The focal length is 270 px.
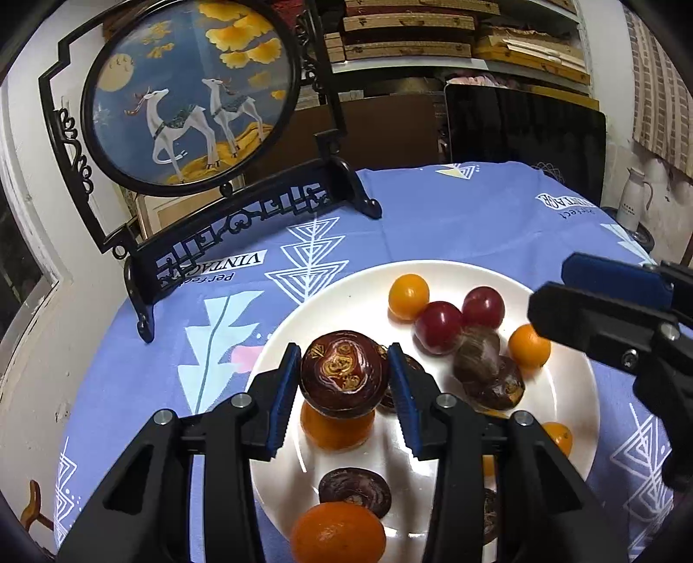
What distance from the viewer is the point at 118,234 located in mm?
260

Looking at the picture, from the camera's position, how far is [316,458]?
5.99 inches

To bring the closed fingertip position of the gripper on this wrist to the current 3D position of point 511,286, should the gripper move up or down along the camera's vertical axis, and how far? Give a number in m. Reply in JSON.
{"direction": "up", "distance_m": 0.033}

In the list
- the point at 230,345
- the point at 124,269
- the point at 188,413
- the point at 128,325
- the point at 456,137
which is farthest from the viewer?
the point at 456,137

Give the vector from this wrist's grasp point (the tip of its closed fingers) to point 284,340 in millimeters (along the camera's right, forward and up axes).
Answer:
(-46, 74, -9)

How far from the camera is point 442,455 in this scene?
61 mm

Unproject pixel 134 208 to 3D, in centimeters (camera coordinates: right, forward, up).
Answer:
(-107.8, 102.8, 39.6)

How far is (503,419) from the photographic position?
7.0cm

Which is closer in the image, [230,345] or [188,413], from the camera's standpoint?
[188,413]

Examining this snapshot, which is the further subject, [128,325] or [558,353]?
[128,325]

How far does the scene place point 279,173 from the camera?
1.172 ft

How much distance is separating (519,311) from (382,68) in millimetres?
1106

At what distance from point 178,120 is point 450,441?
38.7 centimetres

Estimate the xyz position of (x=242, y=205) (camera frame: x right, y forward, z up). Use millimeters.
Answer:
(-143, 349, 114)

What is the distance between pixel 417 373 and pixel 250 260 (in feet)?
1.056

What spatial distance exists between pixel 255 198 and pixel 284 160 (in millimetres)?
774

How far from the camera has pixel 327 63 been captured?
11.49 inches

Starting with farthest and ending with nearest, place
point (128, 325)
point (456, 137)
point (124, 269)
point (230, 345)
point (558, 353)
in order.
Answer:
point (456, 137) > point (128, 325) > point (124, 269) > point (230, 345) > point (558, 353)

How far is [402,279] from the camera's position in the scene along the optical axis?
0.220 metres

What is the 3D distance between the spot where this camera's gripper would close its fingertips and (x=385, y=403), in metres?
0.061

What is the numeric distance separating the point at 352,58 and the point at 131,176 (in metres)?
0.954

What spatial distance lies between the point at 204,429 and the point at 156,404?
8.62 inches

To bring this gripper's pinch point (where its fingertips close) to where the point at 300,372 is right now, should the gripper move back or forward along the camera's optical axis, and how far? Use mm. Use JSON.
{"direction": "back", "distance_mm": 21}

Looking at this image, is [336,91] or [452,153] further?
[452,153]

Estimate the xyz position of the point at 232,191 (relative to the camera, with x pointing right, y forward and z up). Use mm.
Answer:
(-153, 330, 129)

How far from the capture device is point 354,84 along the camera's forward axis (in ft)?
2.876

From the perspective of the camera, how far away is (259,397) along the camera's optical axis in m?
0.081
